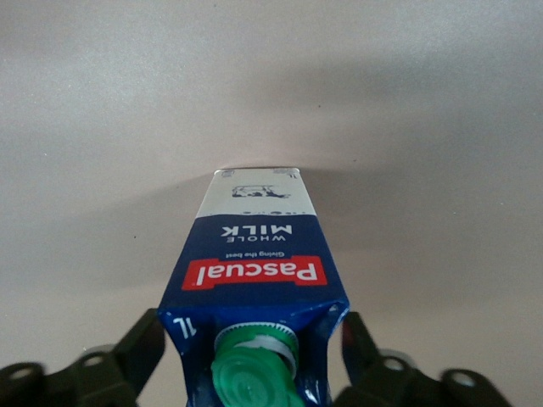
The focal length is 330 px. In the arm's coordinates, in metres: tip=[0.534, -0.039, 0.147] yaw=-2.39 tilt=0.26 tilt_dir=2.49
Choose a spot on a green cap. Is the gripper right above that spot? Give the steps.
Green cap: pixel (253, 376)
Going straight down, the gripper lands at: (255, 218)
Gap right in the picture ≈ 0.002 m
Gap up in the picture ≈ 0.024 m (measured in the arm's xy plane; from this camera angle, the point appears below the landing spot)
Picture right, in the arm's axes = (cos(yaw), sin(yaw)) = (cos(-2.39), sin(-2.39)) = (-0.731, -0.683)
Picture up, in the arm's axes = (-sin(yaw), cos(yaw)) = (0.683, -0.731)
Move = gap right × picture right + gap up × picture up = 0.002 × (-0.731, -0.683) + 0.024 × (0.683, -0.731) = (0.015, -0.019) m
Goal = tip + move = (0.534, -0.039) + (0.015, -0.019) = (0.549, -0.058) m
Distance to move = √(0.015² + (-0.019)²) = 0.024 m
Lined up (within 0.02 m)? 0.024 ≥ 0.02, so no
